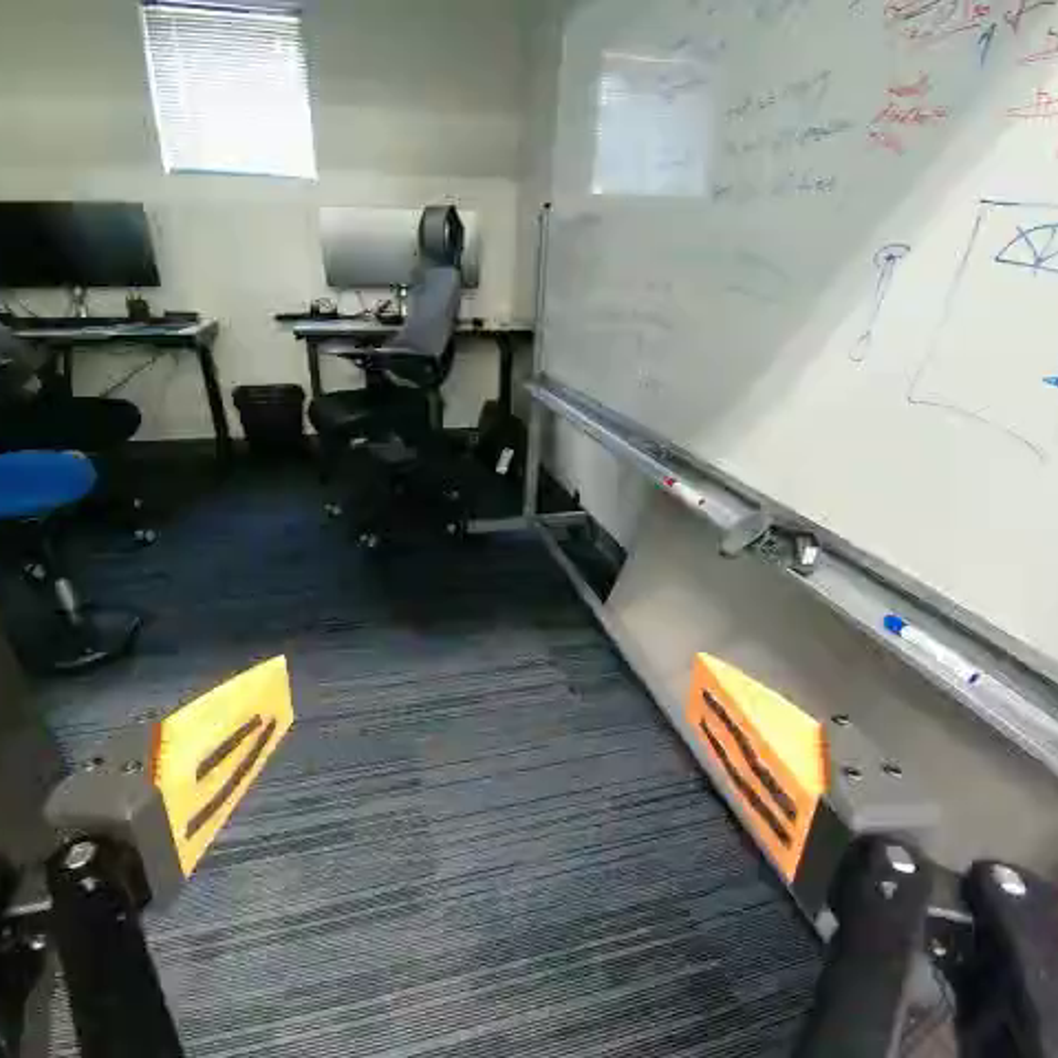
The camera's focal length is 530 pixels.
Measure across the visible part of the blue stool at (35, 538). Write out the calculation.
Real span ≈ 60.0 cm
Edges: (10, 456), (75, 671)
Span in pixels = √((75 - 10)² + (671 - 456)²) = 225 px
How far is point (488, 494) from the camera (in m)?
2.724
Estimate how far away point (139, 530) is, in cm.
221.5
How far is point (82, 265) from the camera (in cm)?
251.2
